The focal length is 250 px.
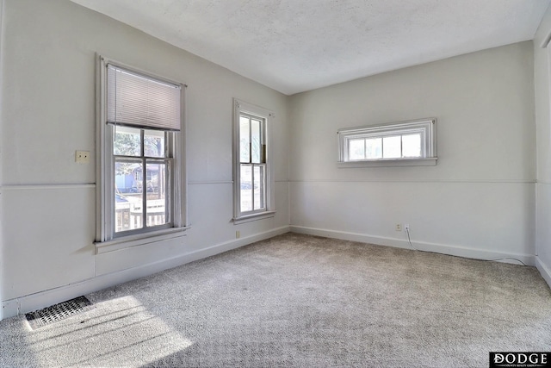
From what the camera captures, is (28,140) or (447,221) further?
(447,221)

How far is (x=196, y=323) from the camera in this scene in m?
1.88

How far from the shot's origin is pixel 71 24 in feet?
7.45

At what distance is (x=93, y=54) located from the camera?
7.89 ft

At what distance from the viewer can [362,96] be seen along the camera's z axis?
163 inches

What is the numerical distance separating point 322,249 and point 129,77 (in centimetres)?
326

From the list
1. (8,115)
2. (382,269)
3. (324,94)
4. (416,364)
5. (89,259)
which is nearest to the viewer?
(416,364)

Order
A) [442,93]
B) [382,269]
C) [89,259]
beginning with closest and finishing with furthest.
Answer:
[89,259], [382,269], [442,93]

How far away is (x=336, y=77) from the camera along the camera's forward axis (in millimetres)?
4125

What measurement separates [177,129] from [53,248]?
5.42 feet

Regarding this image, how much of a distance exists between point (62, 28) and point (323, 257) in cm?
365

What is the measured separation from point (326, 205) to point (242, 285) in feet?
8.04

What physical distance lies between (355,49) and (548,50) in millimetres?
1816

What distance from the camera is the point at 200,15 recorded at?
8.20 feet

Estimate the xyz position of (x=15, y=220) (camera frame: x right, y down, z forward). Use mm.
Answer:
(-2033, 283, 1992)

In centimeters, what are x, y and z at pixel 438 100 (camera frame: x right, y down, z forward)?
(226, -116, 352)

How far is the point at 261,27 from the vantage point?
106 inches

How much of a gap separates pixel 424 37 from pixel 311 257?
299 cm

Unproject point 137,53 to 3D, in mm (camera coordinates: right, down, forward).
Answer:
(-1479, -1391, 2723)

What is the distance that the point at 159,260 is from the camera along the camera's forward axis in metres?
2.92

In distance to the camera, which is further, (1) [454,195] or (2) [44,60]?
(1) [454,195]

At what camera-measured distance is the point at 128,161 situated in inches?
108
